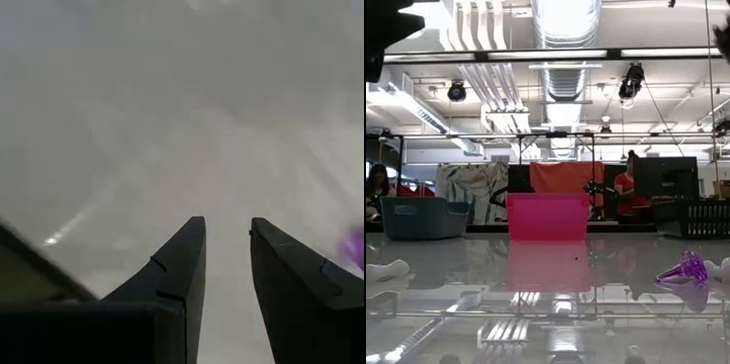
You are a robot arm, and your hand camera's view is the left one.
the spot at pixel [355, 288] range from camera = 2.4in.
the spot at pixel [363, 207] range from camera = 6.2in.
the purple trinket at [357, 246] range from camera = 6.6in.
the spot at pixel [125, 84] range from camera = 6.3in.
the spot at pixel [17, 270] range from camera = 9.4in.
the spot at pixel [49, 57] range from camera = 6.4in.
